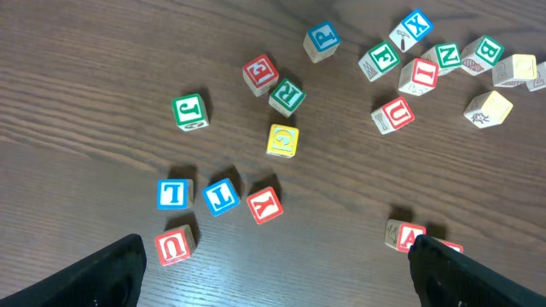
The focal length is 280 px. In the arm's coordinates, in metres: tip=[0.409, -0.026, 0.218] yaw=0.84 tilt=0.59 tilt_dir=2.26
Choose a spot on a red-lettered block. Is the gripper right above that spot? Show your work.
Red-lettered block: pixel (264, 204)
Spot straight below the gripper: (254, 209)
Offset right in the picture ~ 0.010 m
Offset up in the picture ~ 0.005 m
Picture right, in the arm's axes = (cos(yaw), sin(yaw)) = (cos(0.84), sin(0.84)) = (0.667, 0.745)
Picture up, in the arm's axes = (-sin(yaw), cos(yaw)) = (-0.745, 0.667)
Move = offset right * picture right + offset up * picture up = 0.010 * (0.667, 0.745) + 0.005 * (-0.745, 0.667) = (0.003, 0.011) m
New position = tip + move = (0.409, -0.026) + (0.003, 0.011) = (0.412, -0.015) m
Length of the move = sqrt(0.003**2 + 0.011**2) = 0.011 m
Lined up (within 0.02 m)? 0.011 < 0.02, so yes
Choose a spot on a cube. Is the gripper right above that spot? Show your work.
Cube: pixel (415, 26)
Spot straight below the gripper: (254, 209)
Offset right in the picture ~ 0.182 m
Offset up in the picture ~ 0.209 m
Picture right, in the arm's axes = (cos(yaw), sin(yaw)) = (cos(0.84), sin(0.84)) = (0.667, 0.745)
Picture up, in the arm's axes = (-sin(yaw), cos(yaw)) = (-0.745, 0.667)
Move = offset right * picture right + offset up * picture up = 0.182 * (0.667, 0.745) + 0.209 * (-0.745, 0.667) = (-0.034, 0.275) m
New position = tip + move = (0.409, -0.026) + (-0.034, 0.275) = (0.375, 0.249) m
Length of the move = sqrt((-0.034)**2 + 0.275**2) = 0.277 m
Lined up (within 0.02 m)? 0.277 >= 0.02, so no
